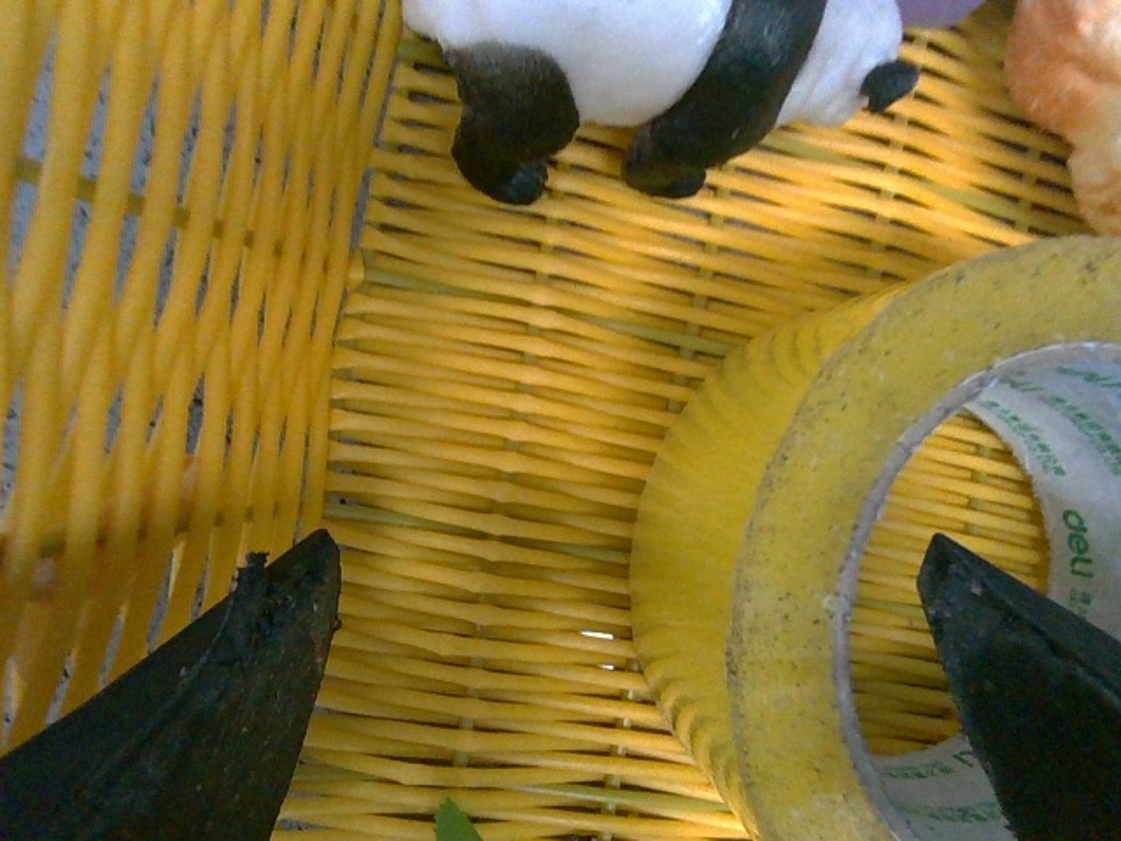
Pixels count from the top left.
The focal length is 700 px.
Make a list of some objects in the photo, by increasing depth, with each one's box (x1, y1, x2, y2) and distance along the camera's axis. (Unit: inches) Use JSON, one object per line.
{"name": "clear yellow tape roll", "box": [632, 237, 1121, 841], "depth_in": 3.5}
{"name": "panda toy figurine", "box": [403, 0, 918, 205], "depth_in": 4.0}
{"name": "yellow wicker basket", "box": [0, 0, 1081, 841], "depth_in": 4.2}
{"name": "orange animal figurine", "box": [1007, 0, 1121, 235], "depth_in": 4.9}

